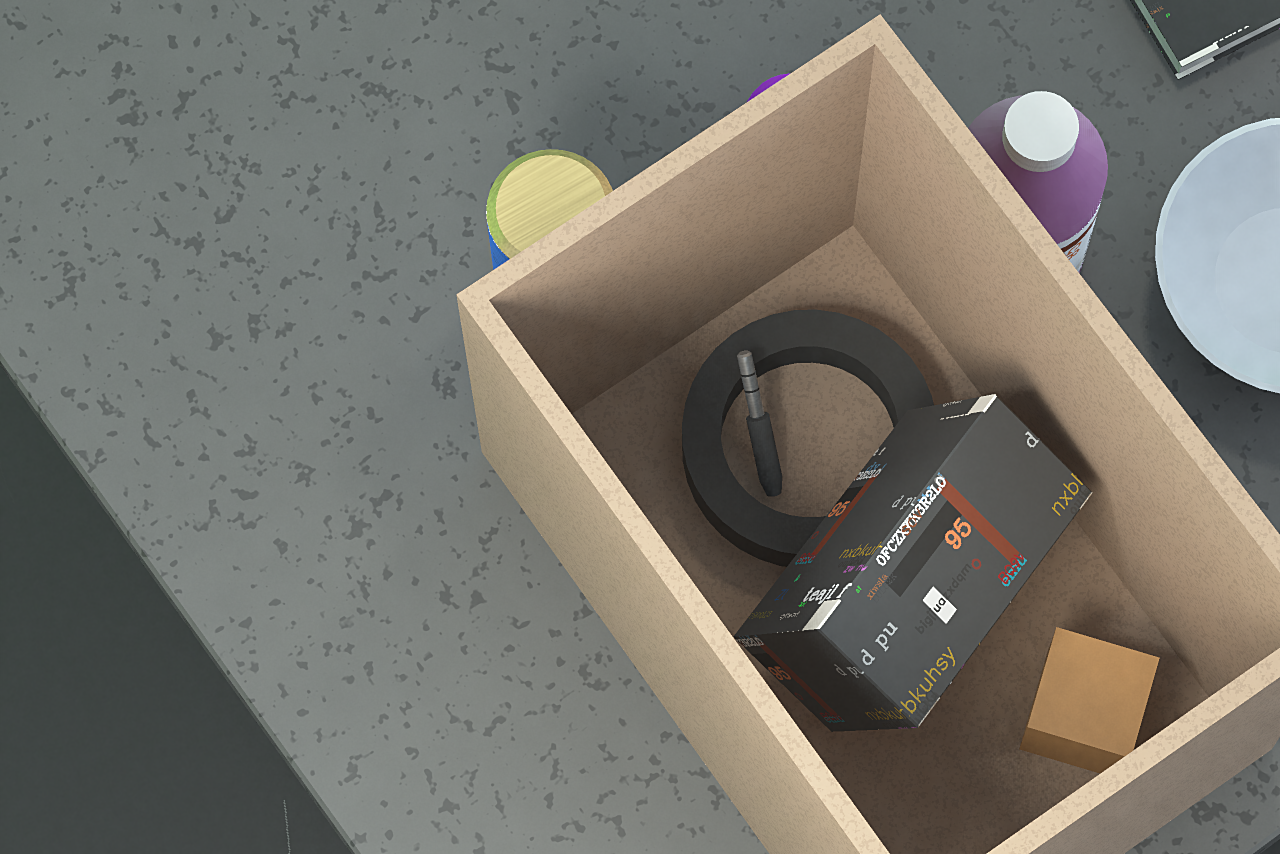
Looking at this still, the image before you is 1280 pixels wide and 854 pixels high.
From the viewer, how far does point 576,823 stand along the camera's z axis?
1794 millimetres

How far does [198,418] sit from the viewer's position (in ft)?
6.053

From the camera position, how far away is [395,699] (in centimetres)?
180.9

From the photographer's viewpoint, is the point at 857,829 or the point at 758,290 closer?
the point at 857,829

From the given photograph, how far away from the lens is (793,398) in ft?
6.043

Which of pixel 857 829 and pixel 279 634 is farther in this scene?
pixel 279 634

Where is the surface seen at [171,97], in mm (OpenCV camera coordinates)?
(-208, -146, 1887)

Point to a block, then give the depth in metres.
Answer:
[1088, 701], 1.758 metres

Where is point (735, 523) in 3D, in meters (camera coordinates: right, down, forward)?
(0.040, 0.041, 1.802)

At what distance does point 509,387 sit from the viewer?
64.97 inches

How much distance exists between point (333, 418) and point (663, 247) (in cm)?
20.6

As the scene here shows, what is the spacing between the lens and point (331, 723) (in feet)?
5.927

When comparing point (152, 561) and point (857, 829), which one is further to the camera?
point (152, 561)

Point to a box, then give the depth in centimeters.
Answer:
(913, 565), 169.4 centimeters

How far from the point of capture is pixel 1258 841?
70.43 inches

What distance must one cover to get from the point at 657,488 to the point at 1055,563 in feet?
0.569

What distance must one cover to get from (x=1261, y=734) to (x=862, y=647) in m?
0.172

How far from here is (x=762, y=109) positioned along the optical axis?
164.8 centimetres

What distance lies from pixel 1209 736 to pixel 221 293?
50.3 cm
